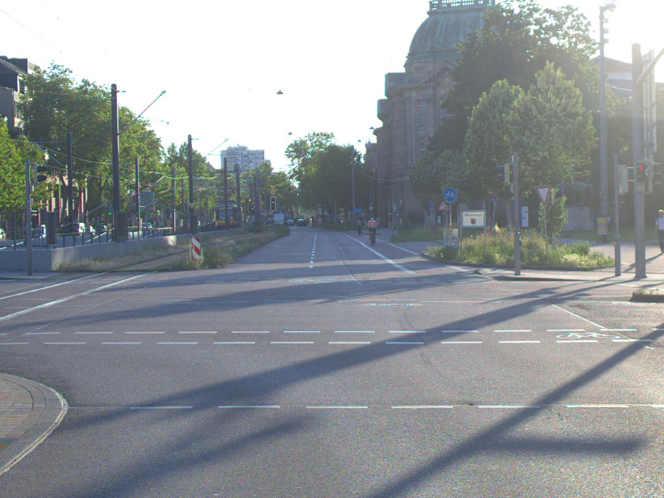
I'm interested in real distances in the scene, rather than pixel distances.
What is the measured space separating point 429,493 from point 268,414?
3489 mm

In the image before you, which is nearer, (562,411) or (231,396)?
(562,411)

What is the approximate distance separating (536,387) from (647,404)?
4.45 ft

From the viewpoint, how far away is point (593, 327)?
2057cm

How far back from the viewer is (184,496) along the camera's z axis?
26.8 feet

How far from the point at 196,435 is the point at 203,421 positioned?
79cm

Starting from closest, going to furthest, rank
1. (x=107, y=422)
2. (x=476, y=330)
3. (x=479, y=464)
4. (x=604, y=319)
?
(x=479, y=464)
(x=107, y=422)
(x=476, y=330)
(x=604, y=319)

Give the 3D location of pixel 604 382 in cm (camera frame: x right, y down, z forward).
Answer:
(257, 125, 1383)

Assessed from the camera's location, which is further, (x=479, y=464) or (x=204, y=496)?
(x=479, y=464)

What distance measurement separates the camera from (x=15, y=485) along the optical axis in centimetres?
858

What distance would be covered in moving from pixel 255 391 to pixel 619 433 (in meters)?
3.75

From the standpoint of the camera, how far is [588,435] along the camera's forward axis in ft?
34.4

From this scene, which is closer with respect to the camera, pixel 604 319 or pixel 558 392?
pixel 558 392

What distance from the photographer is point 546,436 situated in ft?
34.3

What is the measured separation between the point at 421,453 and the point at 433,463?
1.19ft

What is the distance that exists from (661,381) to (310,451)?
539 centimetres

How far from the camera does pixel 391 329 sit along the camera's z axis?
20520 mm

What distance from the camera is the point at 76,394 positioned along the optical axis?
12937 mm

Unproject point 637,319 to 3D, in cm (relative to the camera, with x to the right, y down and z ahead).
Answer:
(463, 105, 2221)

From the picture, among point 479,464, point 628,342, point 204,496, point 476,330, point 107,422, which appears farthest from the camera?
point 476,330

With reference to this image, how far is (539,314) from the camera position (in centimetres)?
2345

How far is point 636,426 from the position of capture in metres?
10.9

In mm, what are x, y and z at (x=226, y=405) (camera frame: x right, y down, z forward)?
(-869, 1284, 12141)
